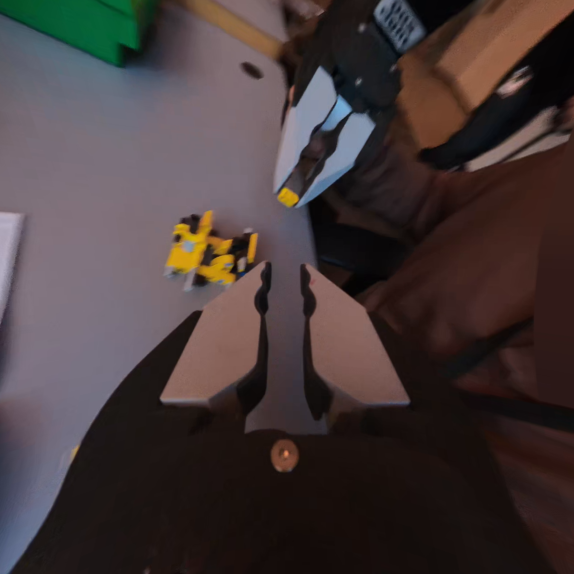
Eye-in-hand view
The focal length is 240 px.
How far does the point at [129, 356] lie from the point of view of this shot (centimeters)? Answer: 16.2 cm
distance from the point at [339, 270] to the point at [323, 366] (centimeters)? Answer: 129.8 cm
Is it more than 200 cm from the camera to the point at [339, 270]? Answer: no
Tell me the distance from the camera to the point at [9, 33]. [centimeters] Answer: 21.5 cm
